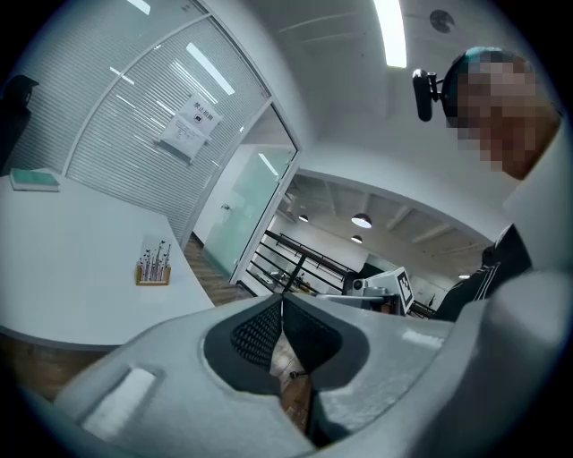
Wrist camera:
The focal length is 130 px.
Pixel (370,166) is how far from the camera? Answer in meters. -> Its depth is about 1.719 meters.
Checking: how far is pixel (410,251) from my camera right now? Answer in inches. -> Depth: 189.6 inches.
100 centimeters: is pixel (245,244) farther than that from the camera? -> Yes
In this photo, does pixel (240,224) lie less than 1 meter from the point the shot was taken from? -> No
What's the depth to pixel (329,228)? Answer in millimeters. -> Its depth is about 6249 millimeters.
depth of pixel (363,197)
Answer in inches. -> 171.6 inches.
